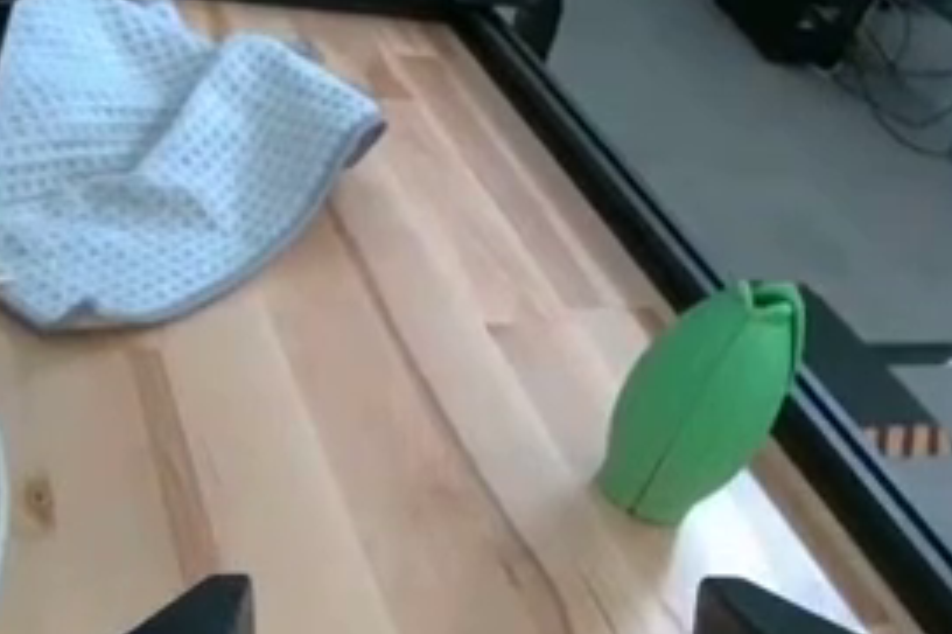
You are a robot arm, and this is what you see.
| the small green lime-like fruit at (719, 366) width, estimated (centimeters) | 4.7 |
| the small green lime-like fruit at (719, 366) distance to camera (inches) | 14.1 |
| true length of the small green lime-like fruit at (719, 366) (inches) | 3.6 |
